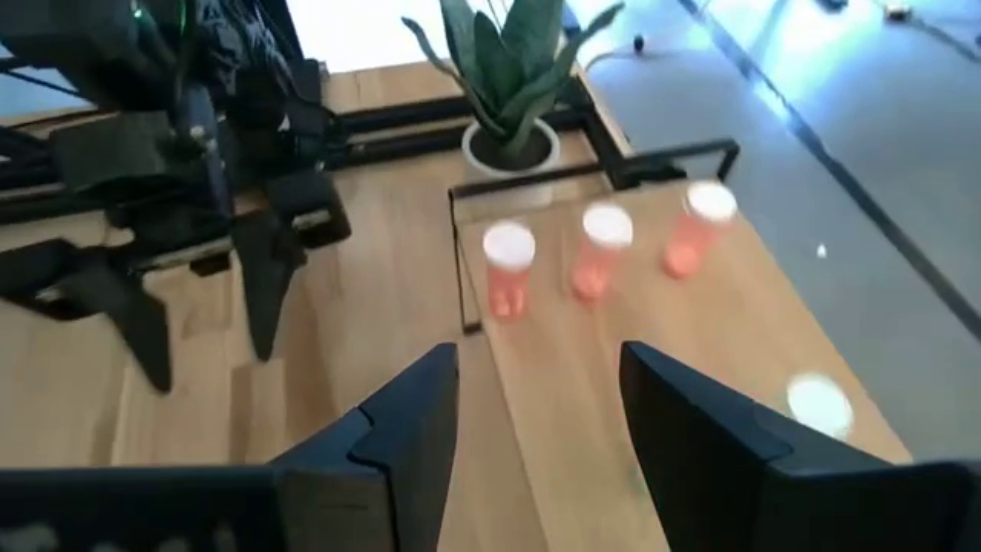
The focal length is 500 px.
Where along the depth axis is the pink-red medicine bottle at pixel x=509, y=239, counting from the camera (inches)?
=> 9.9 inches
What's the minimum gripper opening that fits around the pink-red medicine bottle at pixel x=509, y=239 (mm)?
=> 21 millimetres
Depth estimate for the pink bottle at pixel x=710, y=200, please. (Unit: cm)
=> 26.8 centimetres
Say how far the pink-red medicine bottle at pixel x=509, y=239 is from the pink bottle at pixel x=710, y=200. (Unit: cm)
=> 11.3 centimetres
